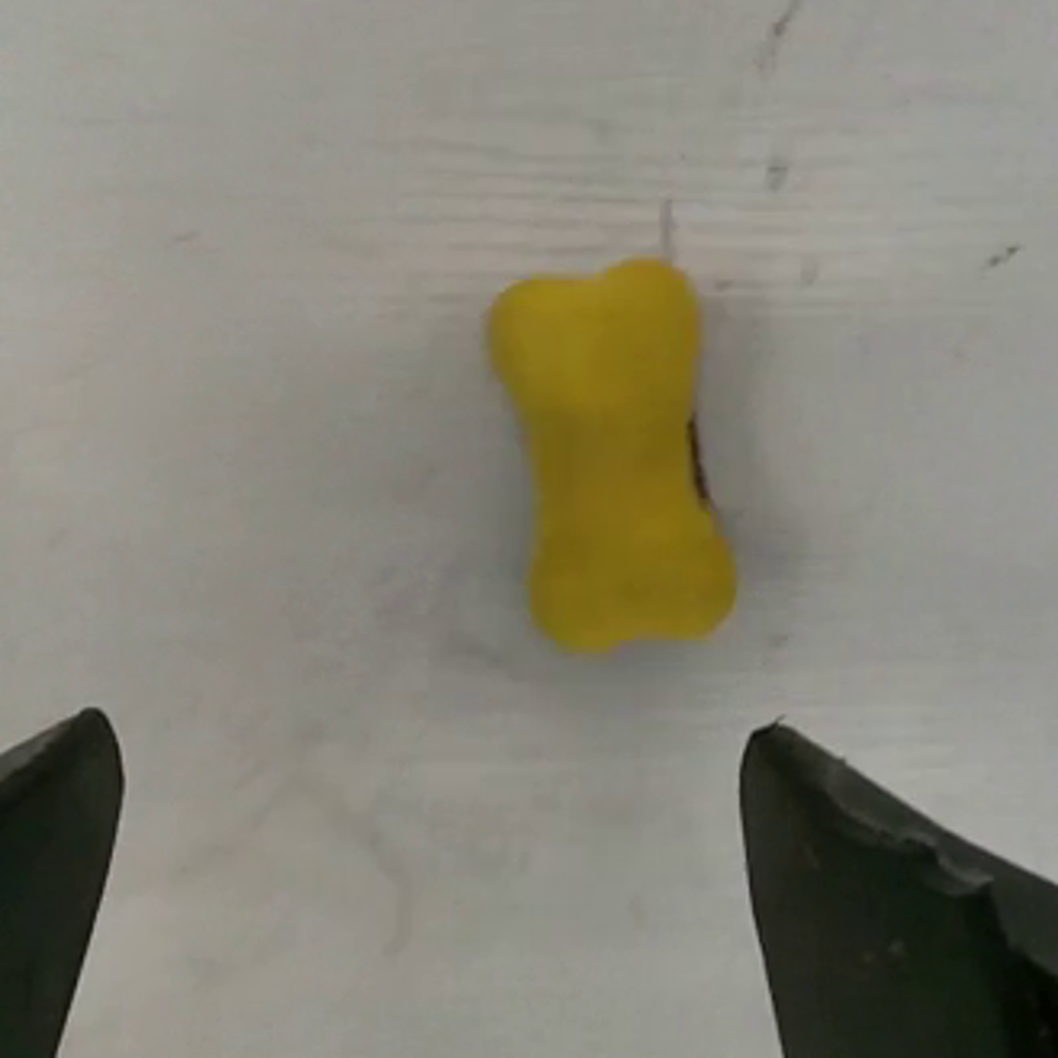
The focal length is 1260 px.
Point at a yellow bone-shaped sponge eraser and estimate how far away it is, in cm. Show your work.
Location: (596, 355)
Edges: (588, 276), (636, 636)
Size in pixels = sqrt((636 - 588)**2 + (636 - 276)**2) = 363 px
Actual size ~ 6.8 cm
Distance = focal length * actual size / size in pixels = 1260 * 6.8 / 363 = 23.6 cm
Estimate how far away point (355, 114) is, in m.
0.246
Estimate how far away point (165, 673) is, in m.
0.274
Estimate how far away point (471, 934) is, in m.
0.278
